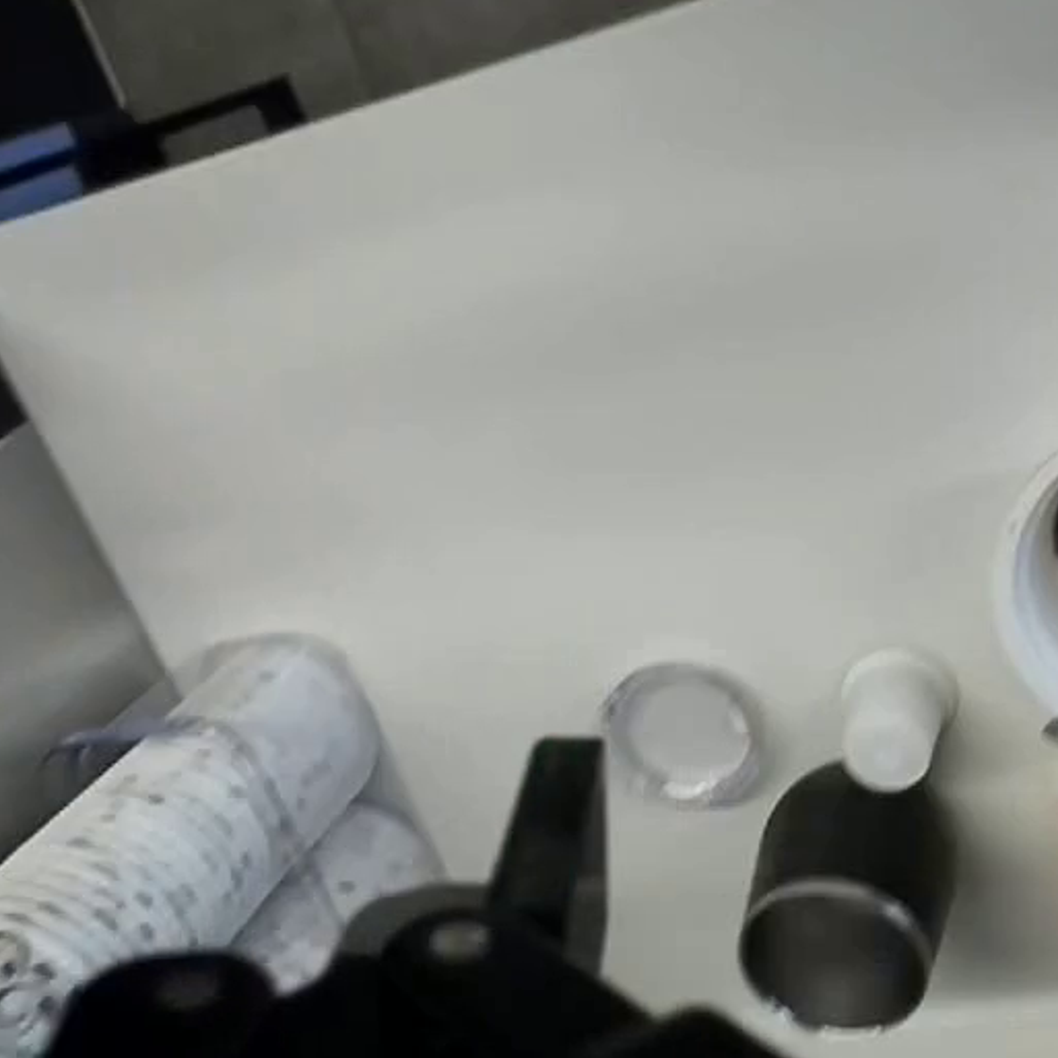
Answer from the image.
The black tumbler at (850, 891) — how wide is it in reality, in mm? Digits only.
76
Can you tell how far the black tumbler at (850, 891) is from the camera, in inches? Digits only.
23
